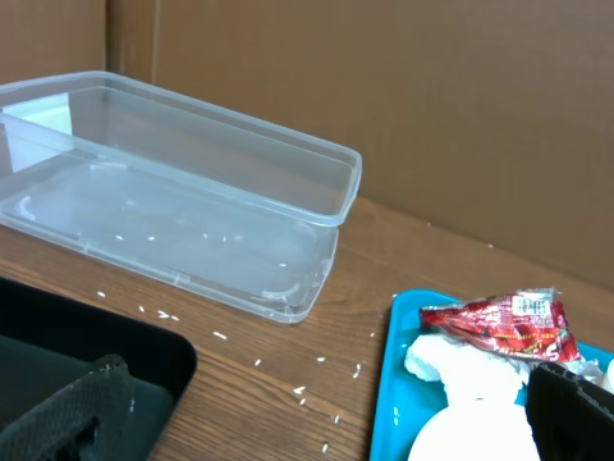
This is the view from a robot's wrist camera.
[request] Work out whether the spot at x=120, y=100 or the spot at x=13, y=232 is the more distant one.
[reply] the spot at x=120, y=100
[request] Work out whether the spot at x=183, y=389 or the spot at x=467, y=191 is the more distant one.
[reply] the spot at x=467, y=191
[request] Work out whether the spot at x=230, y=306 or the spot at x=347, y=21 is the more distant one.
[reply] the spot at x=347, y=21
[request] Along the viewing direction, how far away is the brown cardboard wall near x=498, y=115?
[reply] 517 mm
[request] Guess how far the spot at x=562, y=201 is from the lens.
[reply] 537 mm
